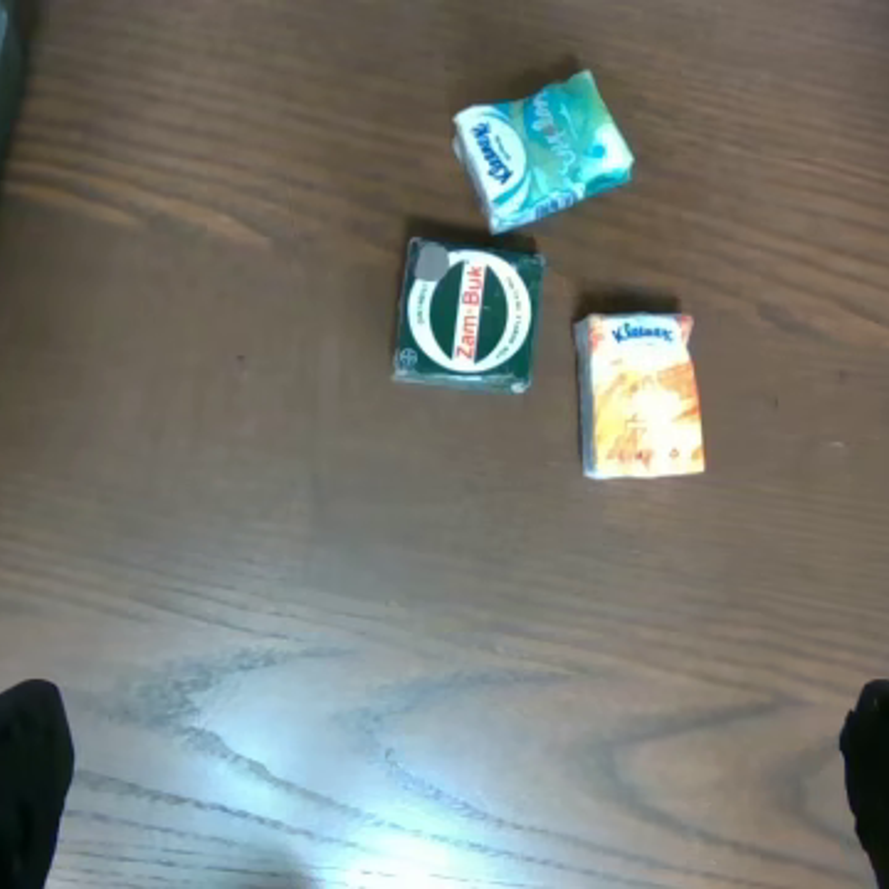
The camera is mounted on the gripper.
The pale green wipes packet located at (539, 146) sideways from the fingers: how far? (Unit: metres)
Right: 0.039 m
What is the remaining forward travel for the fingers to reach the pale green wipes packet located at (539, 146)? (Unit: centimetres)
30.9 cm
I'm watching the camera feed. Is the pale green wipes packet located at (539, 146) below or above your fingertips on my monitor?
Above
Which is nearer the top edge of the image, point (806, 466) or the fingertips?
Point (806, 466)
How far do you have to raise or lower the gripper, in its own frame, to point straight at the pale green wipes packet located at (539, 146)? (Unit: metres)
Up: 0.035 m
